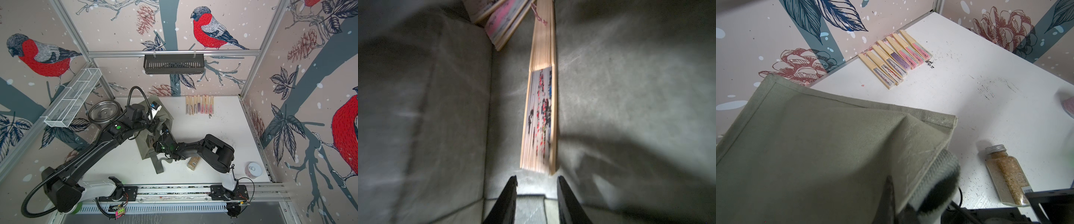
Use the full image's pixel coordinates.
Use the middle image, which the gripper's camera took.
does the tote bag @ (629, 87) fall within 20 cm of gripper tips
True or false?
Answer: True.
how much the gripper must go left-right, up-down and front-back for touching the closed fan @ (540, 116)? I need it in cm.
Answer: To get to the closed fan @ (540, 116): 0.4 cm to the right, 2.2 cm up and 5.8 cm forward.
